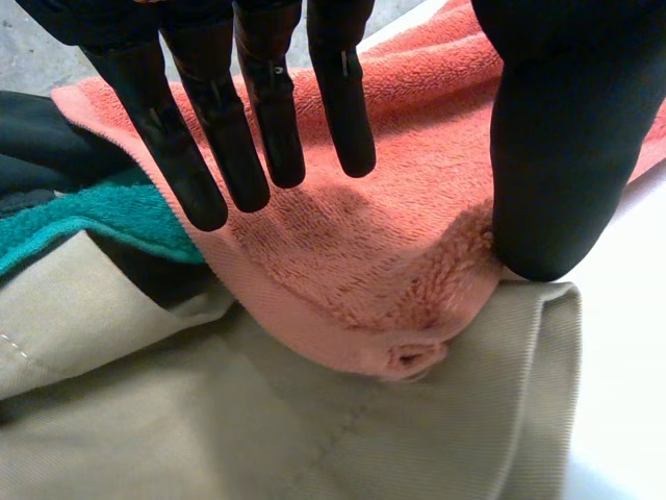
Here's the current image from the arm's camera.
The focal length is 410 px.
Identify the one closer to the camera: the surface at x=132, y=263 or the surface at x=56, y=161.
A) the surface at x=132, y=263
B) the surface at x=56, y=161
A
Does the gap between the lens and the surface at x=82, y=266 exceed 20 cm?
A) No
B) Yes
A
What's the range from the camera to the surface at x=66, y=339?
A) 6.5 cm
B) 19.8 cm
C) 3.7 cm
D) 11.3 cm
D
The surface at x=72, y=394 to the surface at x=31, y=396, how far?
1.1 cm.
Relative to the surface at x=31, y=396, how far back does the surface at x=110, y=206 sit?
2.5 cm.
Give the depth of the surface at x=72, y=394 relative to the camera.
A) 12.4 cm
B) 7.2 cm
A
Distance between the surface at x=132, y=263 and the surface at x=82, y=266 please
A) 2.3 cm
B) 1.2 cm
A
